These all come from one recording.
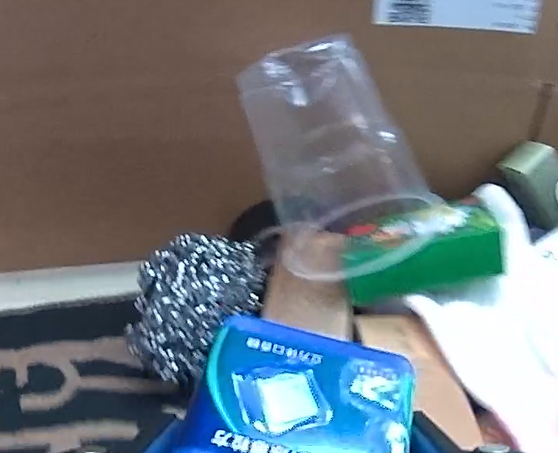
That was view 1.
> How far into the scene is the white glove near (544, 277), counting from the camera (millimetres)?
217 millimetres
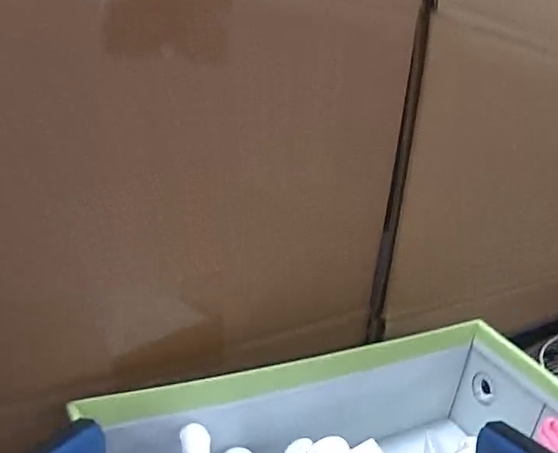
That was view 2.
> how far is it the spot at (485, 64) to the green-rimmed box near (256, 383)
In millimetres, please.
268 millimetres
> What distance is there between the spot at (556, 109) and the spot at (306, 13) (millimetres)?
279 millimetres
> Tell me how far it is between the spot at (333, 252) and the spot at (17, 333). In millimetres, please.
194 millimetres
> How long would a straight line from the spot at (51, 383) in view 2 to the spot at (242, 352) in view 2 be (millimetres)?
117 millimetres
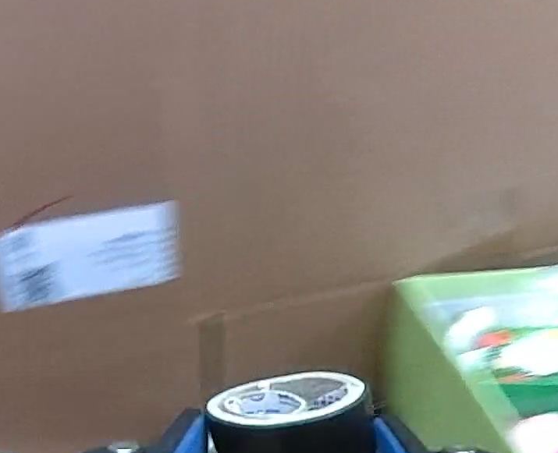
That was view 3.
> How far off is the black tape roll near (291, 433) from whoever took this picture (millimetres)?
125 millimetres
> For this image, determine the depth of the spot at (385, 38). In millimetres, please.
264 millimetres
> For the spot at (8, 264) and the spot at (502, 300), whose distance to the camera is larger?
the spot at (502, 300)
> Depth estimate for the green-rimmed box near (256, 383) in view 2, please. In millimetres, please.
318 millimetres
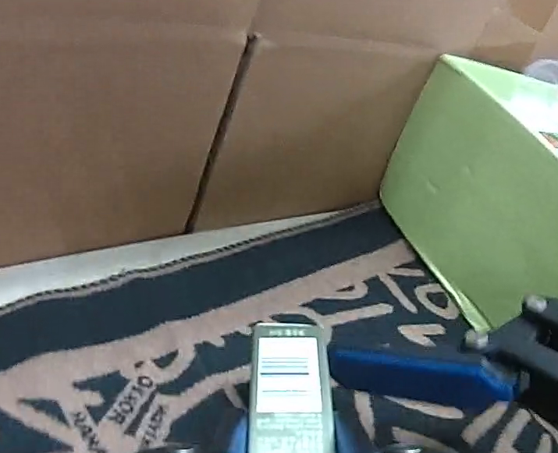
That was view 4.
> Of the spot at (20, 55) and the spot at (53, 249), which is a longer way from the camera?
the spot at (53, 249)
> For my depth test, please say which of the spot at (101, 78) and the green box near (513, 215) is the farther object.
the green box near (513, 215)
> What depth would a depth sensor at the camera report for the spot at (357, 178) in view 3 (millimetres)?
290 millimetres
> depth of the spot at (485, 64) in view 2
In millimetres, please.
388 millimetres
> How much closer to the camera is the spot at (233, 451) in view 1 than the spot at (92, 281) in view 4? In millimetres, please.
98 millimetres
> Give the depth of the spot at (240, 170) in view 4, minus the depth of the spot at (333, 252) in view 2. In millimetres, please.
-113 millimetres
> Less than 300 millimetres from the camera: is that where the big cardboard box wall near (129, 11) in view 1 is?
yep
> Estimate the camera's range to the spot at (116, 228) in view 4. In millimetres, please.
227 millimetres
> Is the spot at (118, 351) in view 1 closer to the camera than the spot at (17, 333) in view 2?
yep
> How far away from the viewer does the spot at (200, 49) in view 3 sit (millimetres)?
234 millimetres
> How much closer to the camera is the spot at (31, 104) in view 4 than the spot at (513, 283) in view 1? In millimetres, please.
49 millimetres
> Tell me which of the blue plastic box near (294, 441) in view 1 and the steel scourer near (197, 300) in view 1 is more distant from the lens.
the steel scourer
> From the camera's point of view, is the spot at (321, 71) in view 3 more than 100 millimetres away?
yep
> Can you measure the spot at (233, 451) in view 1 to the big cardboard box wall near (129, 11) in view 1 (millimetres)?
181 millimetres
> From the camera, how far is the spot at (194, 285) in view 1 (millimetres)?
204 millimetres
